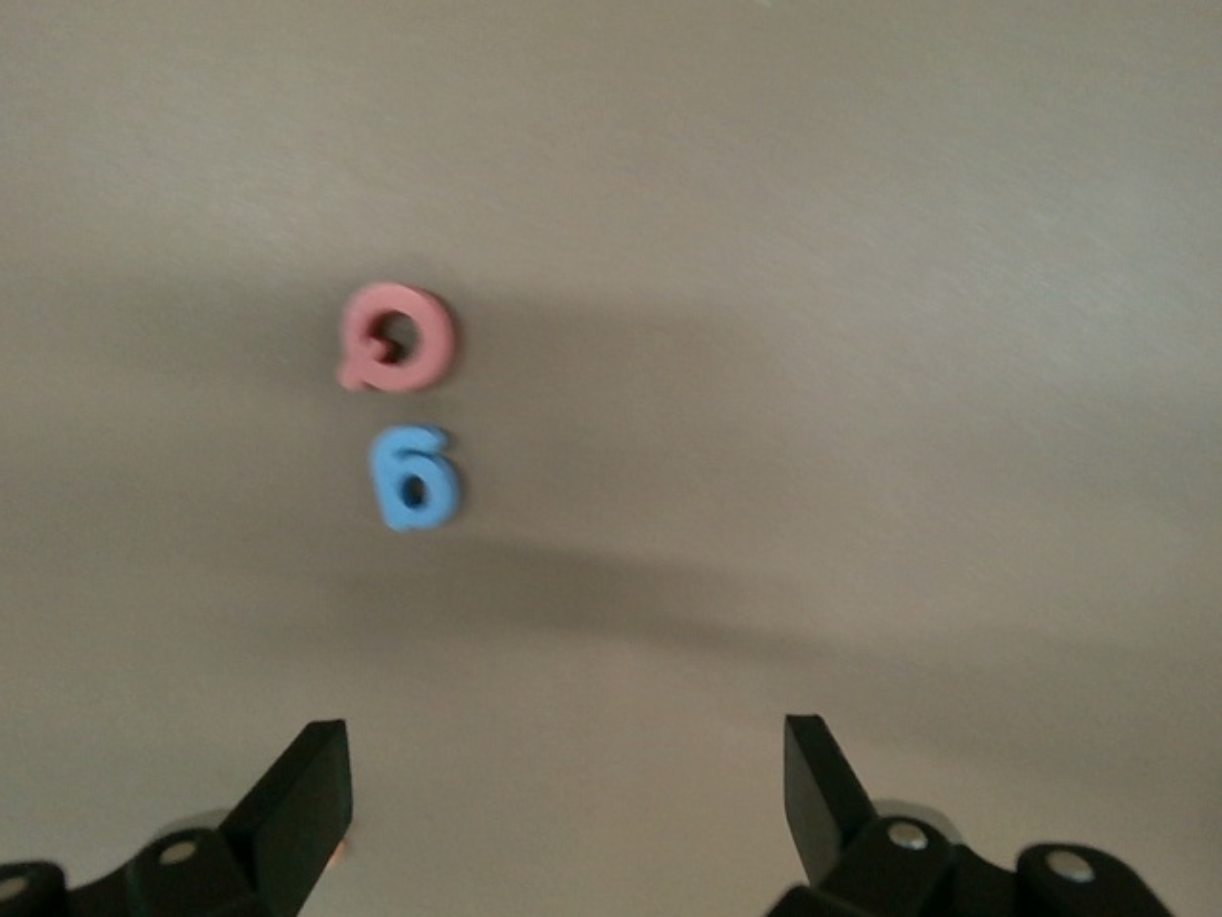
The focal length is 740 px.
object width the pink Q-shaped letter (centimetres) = 3.5
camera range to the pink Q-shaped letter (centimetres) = 22.7
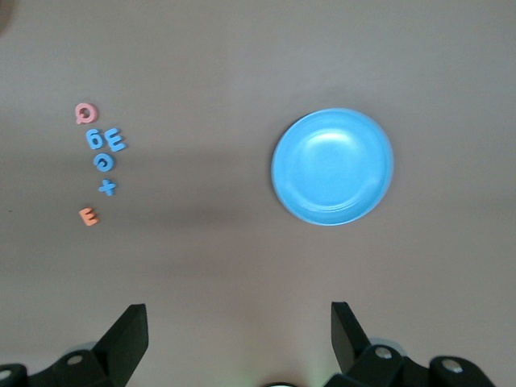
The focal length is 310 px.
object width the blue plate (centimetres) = 20.1
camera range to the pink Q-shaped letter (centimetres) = 51.7
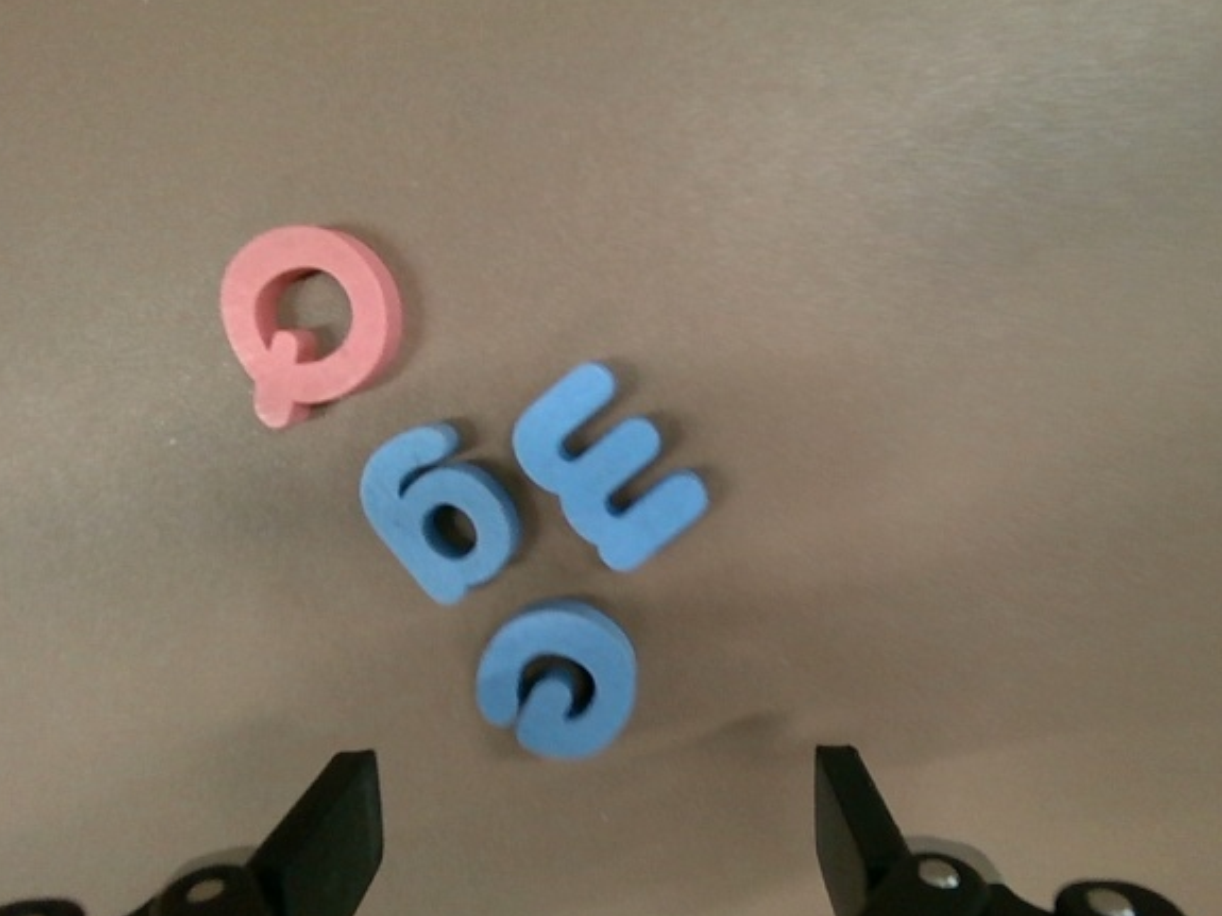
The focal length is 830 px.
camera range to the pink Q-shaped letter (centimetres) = 15.5
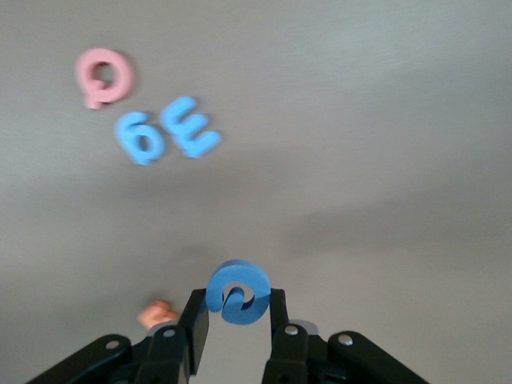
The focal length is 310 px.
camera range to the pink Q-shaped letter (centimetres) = 19.8
